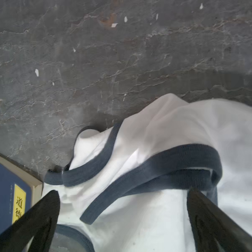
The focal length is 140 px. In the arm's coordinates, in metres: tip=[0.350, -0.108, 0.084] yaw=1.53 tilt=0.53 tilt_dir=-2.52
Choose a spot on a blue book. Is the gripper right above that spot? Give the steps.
Blue book: pixel (2, 191)
Where the gripper would land: (138, 173)
Gap right in the image ≈ -0.250 m
Gap up in the image ≈ -0.074 m
Image right, in the arm's axes = (cos(yaw), sin(yaw)) = (cos(1.53), sin(1.53)) = (0.041, 0.999)
Image up, in the arm's axes = (-sin(yaw), cos(yaw)) = (-0.999, 0.041)
Move = gap right * image right + gap up * image up = -0.250 * (0.041, 0.999) + (-0.074) * (-0.999, 0.041) = (0.064, -0.253) m
Target = tip + move = (0.350, -0.108) + (0.064, -0.253) = (0.414, -0.361) m
Length of the move = sqrt(0.064^2 + (-0.253)^2) = 0.261 m
Lined up (within 0.02 m)? 0.261 >= 0.02, so no
